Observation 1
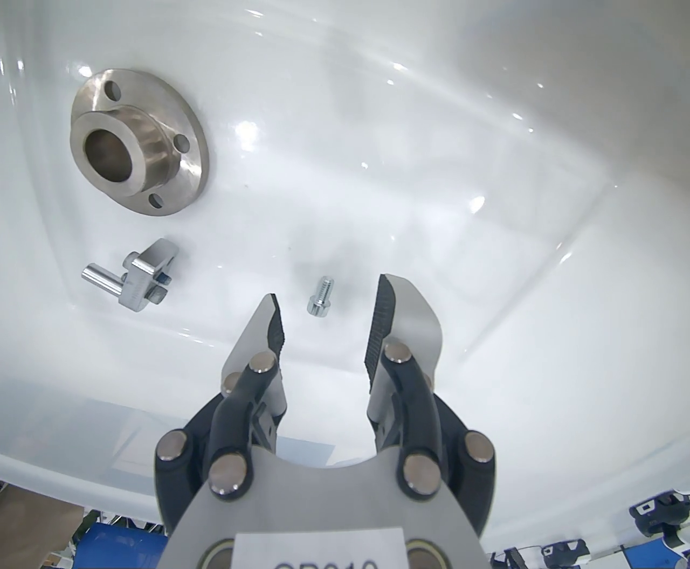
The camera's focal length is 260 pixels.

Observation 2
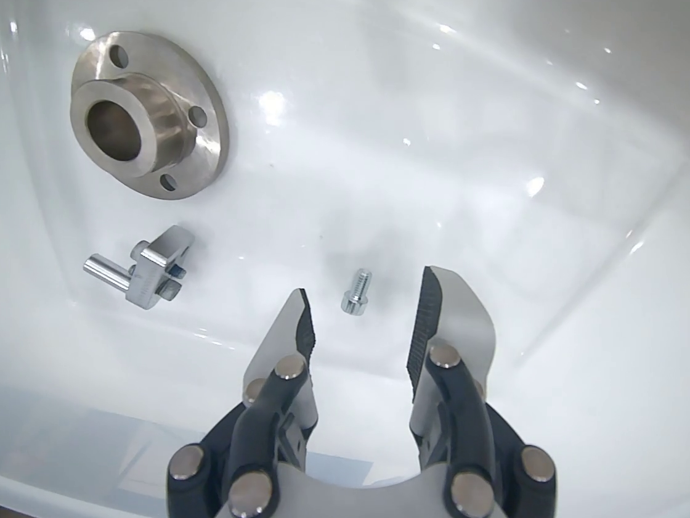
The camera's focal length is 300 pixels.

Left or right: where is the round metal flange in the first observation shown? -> Left.
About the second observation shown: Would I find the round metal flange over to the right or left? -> Left.
